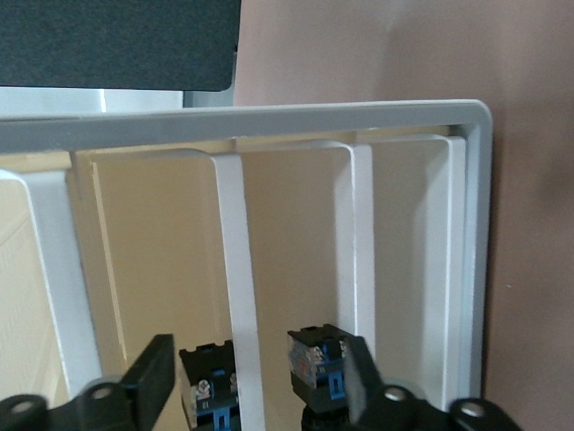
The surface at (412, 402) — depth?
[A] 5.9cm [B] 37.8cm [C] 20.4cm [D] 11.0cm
[D] 11.0cm
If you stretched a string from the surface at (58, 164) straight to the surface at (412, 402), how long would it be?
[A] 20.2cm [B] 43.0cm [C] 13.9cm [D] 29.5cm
[C] 13.9cm
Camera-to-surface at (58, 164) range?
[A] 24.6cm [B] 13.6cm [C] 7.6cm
[B] 13.6cm
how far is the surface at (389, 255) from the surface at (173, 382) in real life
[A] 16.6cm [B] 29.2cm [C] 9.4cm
[A] 16.6cm
